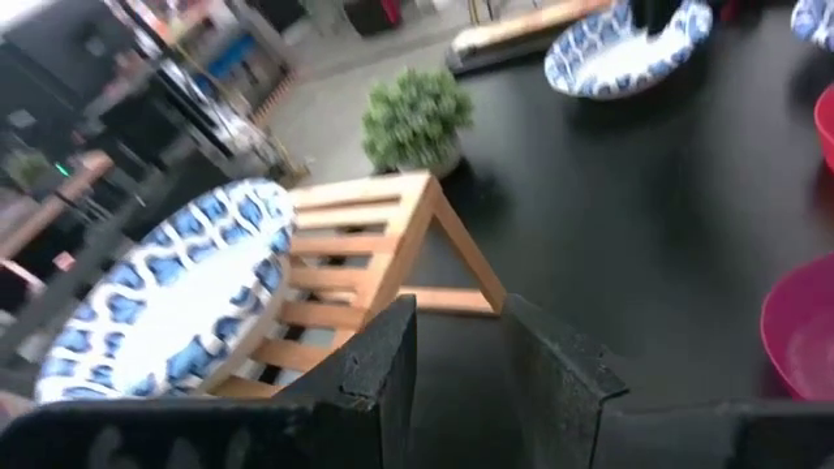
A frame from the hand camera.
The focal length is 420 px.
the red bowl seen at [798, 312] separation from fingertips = 286 mm
